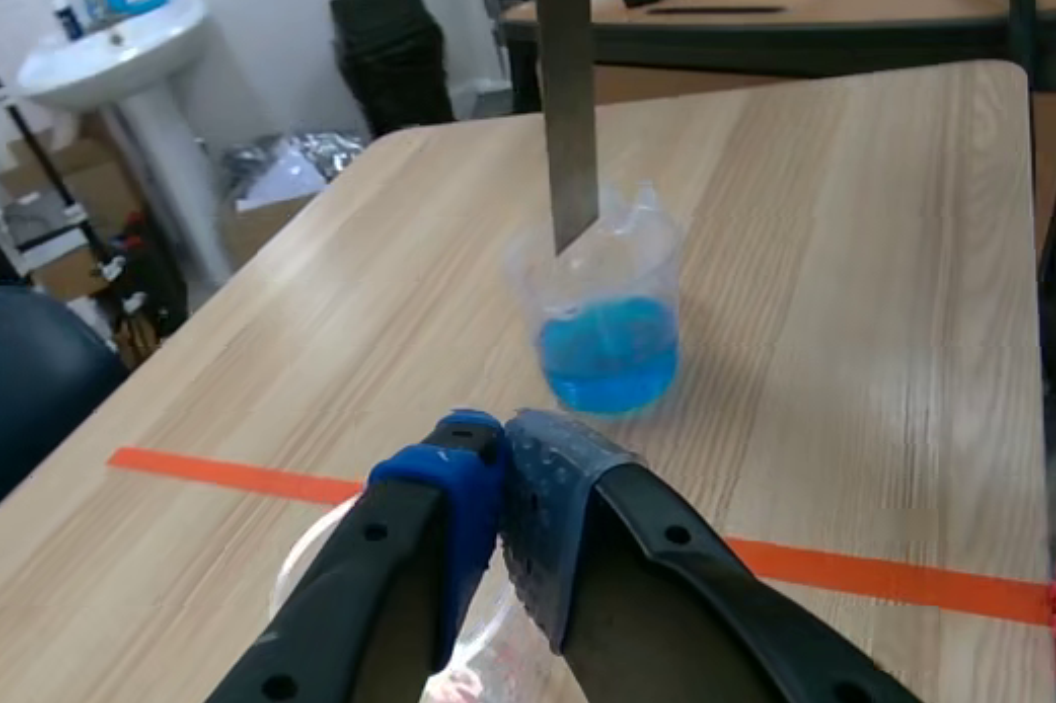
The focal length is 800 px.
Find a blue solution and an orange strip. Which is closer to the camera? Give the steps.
Blue solution: at (611, 353), depth ~ 40.9 cm
Orange strip: at (1016, 600), depth ~ 30.1 cm
Depths: 30.1 < 40.9
Closer: orange strip
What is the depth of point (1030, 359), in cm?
39.0
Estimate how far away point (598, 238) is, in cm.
44.5
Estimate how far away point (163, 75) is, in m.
2.20
